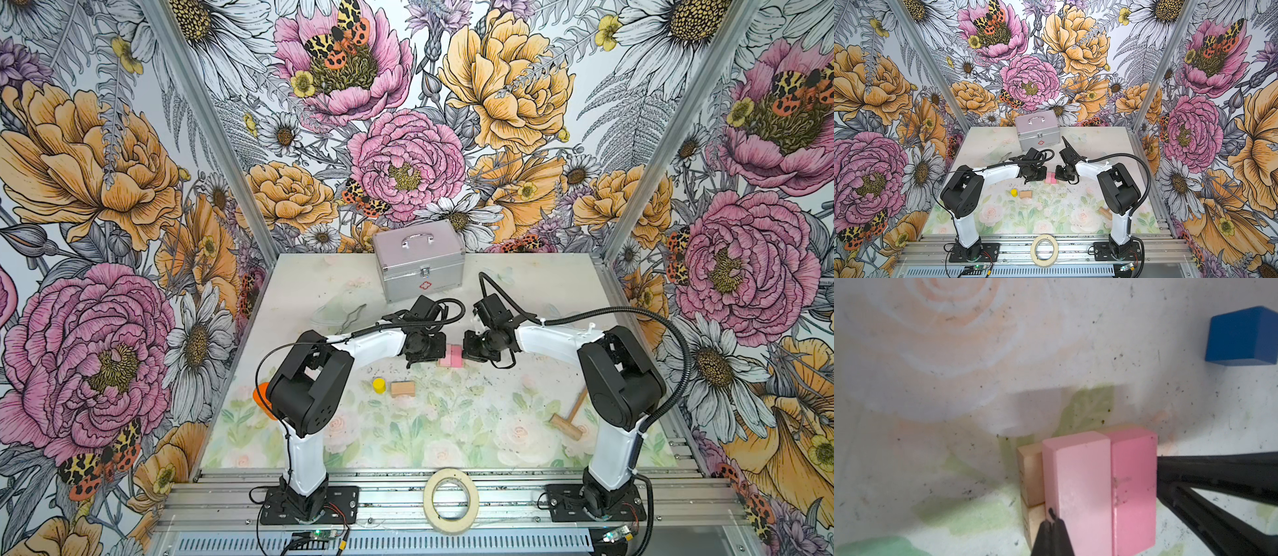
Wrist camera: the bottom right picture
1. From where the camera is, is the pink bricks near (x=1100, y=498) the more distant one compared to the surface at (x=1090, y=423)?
No
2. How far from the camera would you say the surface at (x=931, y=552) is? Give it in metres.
Its depth is about 0.108 m.
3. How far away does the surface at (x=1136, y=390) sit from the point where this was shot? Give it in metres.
0.142 m, roughly.
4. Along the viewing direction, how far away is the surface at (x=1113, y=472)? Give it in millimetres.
Close to 107 mm.
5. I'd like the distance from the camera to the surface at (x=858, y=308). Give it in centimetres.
Depth: 8.3 cm.
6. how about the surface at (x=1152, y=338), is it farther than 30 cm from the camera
No
